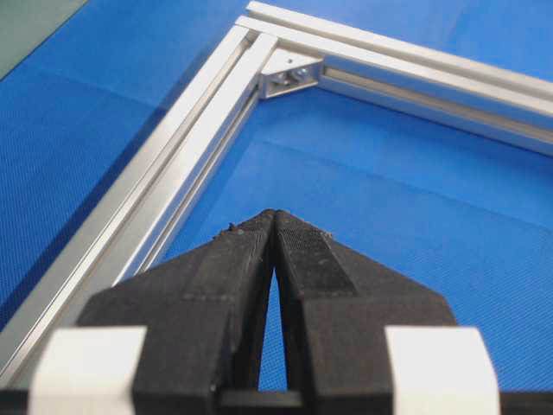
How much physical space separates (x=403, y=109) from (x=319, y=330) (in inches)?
11.16

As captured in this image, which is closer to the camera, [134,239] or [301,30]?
[134,239]

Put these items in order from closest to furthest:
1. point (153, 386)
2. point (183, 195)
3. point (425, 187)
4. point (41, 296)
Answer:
point (153, 386) < point (41, 296) < point (183, 195) < point (425, 187)

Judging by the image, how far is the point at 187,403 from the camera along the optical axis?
0.06m

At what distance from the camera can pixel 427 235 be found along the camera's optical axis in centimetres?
27.7

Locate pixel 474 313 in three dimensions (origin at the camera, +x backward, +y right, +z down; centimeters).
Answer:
(-25.0, 9.5, 5.0)

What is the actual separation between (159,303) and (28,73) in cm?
31.2

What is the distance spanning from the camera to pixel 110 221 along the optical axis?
0.806 ft

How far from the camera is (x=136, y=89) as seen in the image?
0.34m

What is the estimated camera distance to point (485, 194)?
11.68 inches

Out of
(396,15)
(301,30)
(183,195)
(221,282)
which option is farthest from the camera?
(396,15)

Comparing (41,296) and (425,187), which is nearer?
(41,296)

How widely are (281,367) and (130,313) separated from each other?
164 mm

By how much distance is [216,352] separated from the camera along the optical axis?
0.07m

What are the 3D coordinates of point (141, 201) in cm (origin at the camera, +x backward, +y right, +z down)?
(-26.1, -5.9, -0.1)

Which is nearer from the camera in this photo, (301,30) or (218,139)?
(218,139)

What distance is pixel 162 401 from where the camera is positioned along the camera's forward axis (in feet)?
0.20

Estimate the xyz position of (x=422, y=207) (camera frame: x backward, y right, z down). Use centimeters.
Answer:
(-28.8, 8.1, 0.2)

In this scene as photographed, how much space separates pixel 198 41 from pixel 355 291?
1.046 ft

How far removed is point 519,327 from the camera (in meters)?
0.25

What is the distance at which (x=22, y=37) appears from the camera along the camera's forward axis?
361mm

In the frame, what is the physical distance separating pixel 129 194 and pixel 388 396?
21.1 centimetres

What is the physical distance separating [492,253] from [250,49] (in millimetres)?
179
